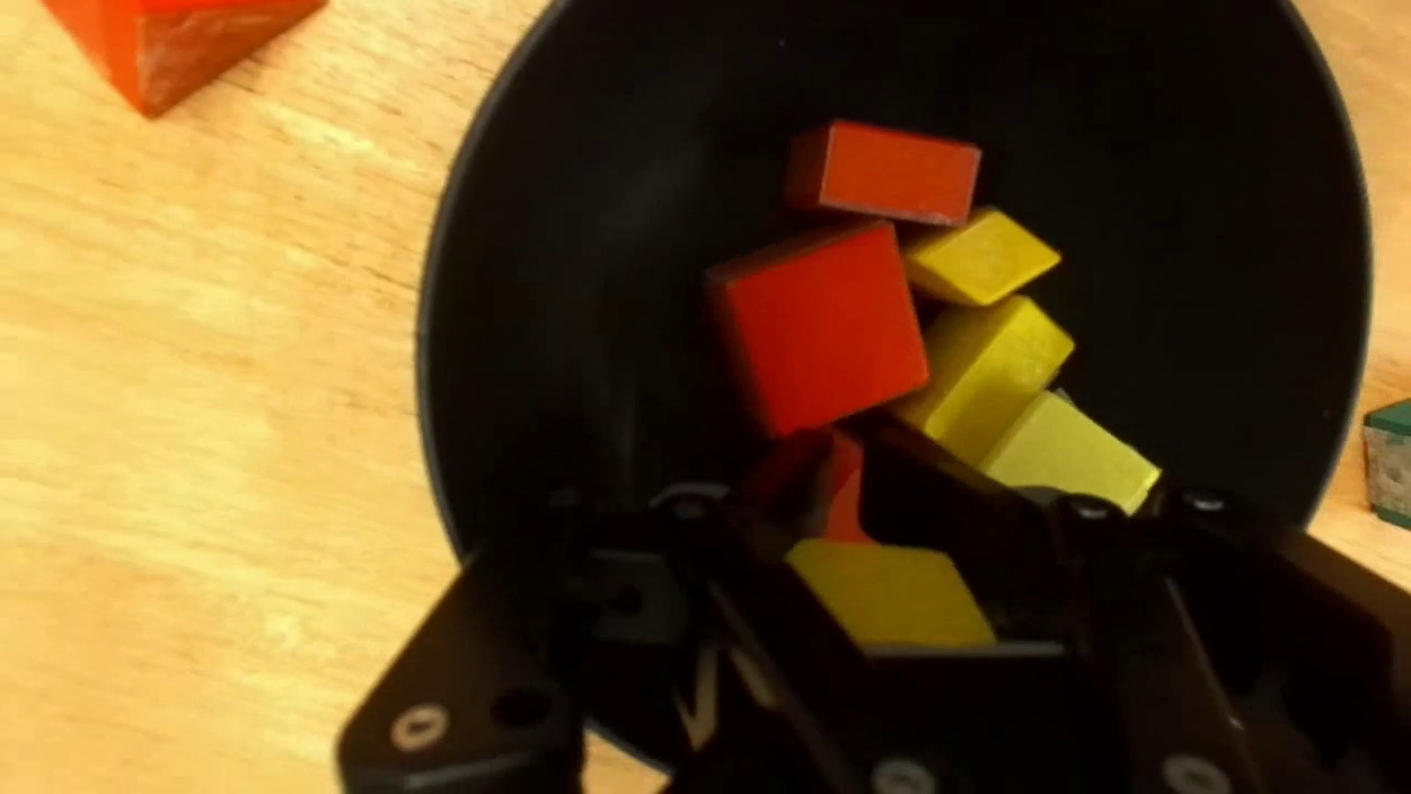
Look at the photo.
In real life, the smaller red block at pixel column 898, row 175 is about 3.8 cm long.
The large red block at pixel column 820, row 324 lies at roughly 16.0 cm from the camera.
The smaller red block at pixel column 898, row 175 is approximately 1.7 cm in width.
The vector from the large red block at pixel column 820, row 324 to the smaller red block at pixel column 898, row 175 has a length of 3.3 cm.
